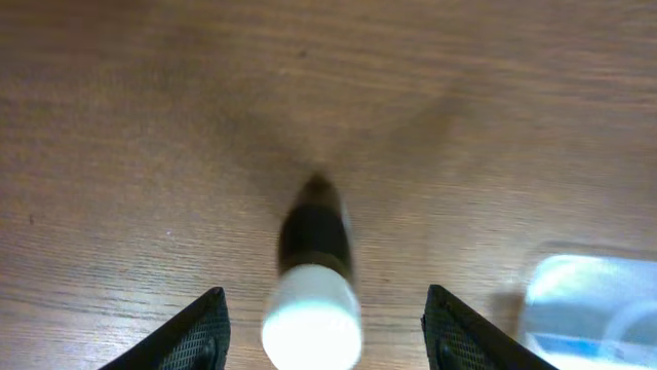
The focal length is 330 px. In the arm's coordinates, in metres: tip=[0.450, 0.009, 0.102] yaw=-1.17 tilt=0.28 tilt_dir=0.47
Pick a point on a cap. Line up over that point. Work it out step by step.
Cap: at (311, 321)
Spot straight below the gripper: (326, 297)
Gap right in the image ~ -0.005 m
Gap up in the image ~ -0.006 m
Image right, in the arm's axes = (cos(yaw), sin(yaw)) = (cos(-1.17), sin(-1.17)) = (0.390, -0.921)
Image up, in the arm's axes = (-sin(yaw), cos(yaw)) = (0.921, 0.390)
Move = gap right * image right + gap up * image up = -0.005 * (0.390, -0.921) + (-0.006) * (0.921, 0.390) = (-0.007, 0.002) m
Goal = tip + move = (0.450, 0.009) + (-0.007, 0.002) = (0.443, 0.011) m
Distance to move = sqrt((-0.007)**2 + 0.002**2) = 0.007 m
Lined up already (within 0.02 m)? 0.007 < 0.02, so yes
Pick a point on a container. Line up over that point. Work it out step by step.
Container: at (595, 307)
Spot straight below the gripper: (326, 297)
Gap right in the image ~ 0.176 m
Gap up in the image ~ -0.066 m
Image right, in the arm's axes = (cos(yaw), sin(yaw)) = (cos(-1.17), sin(-1.17)) = (0.390, -0.921)
Image up, in the arm's axes = (-sin(yaw), cos(yaw)) = (0.921, 0.390)
Move = gap right * image right + gap up * image up = 0.176 * (0.390, -0.921) + (-0.066) * (0.921, 0.390) = (0.008, -0.188) m
Goal = tip + move = (0.450, 0.009) + (0.008, -0.188) = (0.458, -0.179) m
Distance to move = sqrt(0.008**2 + (-0.188)**2) = 0.188 m
Lined up already (within 0.02 m)? 0.188 >= 0.02, so no
